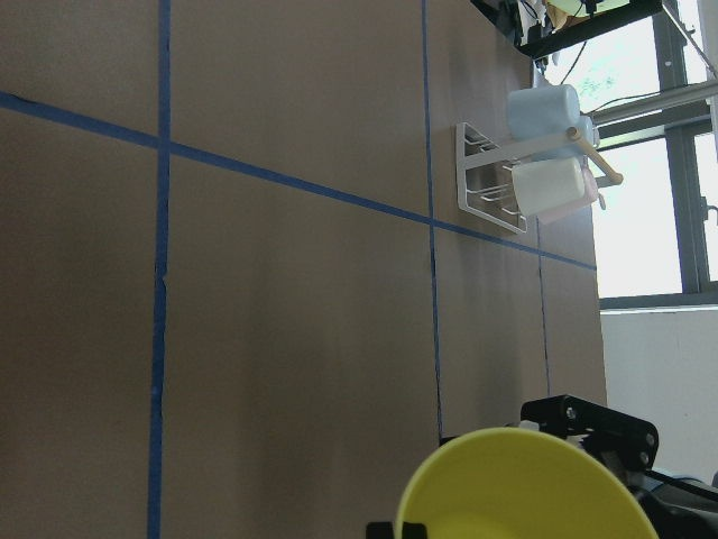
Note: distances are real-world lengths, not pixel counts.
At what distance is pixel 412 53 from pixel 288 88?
264 mm

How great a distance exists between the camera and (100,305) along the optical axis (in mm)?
351

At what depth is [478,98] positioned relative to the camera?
0.86 m

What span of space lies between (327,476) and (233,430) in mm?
125

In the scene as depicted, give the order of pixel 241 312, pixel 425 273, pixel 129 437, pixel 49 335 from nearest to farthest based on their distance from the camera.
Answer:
pixel 49 335
pixel 129 437
pixel 241 312
pixel 425 273

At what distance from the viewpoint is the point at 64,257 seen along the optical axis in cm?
33.6

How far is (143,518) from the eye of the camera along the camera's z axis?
360mm

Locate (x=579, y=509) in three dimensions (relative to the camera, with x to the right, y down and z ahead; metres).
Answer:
(0.083, 0.089, 0.195)

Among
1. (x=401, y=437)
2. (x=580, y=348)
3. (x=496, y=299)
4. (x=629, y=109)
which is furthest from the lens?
(x=629, y=109)

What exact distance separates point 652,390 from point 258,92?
7.373ft

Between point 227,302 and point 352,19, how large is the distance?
37.8 cm

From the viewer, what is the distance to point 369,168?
604 millimetres

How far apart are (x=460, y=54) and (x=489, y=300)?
39.1 cm

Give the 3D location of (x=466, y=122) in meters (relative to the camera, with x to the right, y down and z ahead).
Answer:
(0.161, -0.226, 0.789)

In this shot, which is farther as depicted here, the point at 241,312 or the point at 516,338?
the point at 516,338

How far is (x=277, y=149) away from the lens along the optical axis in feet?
1.62

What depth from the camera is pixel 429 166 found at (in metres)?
0.71

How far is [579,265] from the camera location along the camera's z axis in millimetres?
1209

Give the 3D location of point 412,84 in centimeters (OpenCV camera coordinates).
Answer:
(7.0, -25.1, 69.7)

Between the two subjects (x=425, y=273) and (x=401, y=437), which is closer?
(x=401, y=437)

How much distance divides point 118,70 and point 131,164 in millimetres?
69

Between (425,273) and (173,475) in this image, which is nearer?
(173,475)

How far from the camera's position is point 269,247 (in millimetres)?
474
